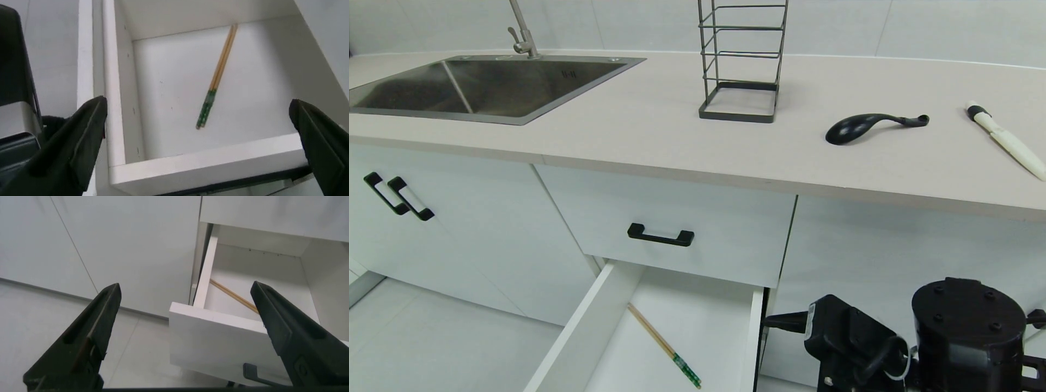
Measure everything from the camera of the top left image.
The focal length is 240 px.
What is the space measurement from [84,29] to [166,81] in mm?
192

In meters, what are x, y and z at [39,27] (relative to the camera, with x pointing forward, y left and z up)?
(1.085, 0.588, 0.305)

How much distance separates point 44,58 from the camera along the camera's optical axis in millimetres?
996

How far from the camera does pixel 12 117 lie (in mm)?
324

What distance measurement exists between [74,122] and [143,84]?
1.166 feet

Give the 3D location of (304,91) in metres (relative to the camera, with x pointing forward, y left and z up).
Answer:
(0.413, -0.225, 0.012)

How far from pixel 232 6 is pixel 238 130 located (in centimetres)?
23.8

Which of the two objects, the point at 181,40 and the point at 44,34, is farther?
the point at 44,34

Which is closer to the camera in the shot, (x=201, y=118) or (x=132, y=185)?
(x=132, y=185)

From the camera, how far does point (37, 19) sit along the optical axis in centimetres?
111.1

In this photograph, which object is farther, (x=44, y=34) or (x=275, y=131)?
(x=44, y=34)

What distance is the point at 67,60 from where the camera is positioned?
3.201 feet

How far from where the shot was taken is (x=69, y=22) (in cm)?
107.3

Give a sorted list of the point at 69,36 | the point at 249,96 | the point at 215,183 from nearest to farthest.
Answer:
the point at 215,183 < the point at 249,96 < the point at 69,36

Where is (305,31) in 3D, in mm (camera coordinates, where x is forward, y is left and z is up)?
(477, -258, 132)

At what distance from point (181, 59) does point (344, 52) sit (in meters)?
0.306

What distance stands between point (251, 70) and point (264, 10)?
0.431ft

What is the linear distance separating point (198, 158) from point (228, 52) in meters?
0.278

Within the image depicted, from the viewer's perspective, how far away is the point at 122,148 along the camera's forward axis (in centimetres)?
25.9

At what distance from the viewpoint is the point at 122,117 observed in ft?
0.910

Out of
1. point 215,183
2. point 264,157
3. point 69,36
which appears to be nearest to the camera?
point 264,157

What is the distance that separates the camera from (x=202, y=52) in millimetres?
475

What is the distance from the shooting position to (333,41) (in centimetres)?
20.6
